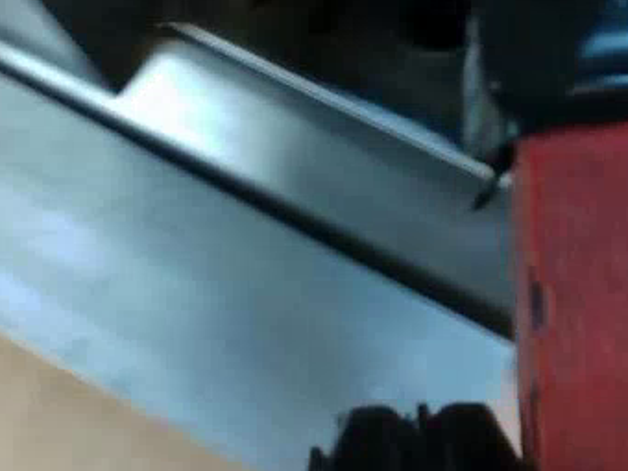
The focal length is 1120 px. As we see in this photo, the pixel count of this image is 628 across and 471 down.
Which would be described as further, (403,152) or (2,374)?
(2,374)

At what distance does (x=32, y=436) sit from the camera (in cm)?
29.4

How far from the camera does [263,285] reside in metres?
0.244

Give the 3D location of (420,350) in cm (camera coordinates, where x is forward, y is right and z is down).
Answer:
(24.0, 2.3, 2.5)

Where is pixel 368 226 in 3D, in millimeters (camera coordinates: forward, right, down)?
(244, 12, -2)

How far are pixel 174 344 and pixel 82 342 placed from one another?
0.019 meters

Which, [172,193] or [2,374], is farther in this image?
[2,374]

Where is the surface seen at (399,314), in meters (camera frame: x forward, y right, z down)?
(0.241, 0.019, 0.017)

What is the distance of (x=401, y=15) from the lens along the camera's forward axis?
25.1 cm

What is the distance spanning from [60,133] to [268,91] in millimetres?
47

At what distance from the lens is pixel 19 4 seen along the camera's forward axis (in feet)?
0.835

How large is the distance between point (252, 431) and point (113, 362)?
0.033 meters

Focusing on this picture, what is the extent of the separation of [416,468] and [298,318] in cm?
14.0

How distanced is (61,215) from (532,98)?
0.543ft

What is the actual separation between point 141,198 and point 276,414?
56mm

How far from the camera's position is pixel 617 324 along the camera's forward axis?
9.9 cm

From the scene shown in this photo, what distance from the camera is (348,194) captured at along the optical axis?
0.245m

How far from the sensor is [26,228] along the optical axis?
248 mm

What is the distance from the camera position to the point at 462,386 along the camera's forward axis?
0.238 meters

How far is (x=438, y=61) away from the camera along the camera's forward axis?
24.8 centimetres
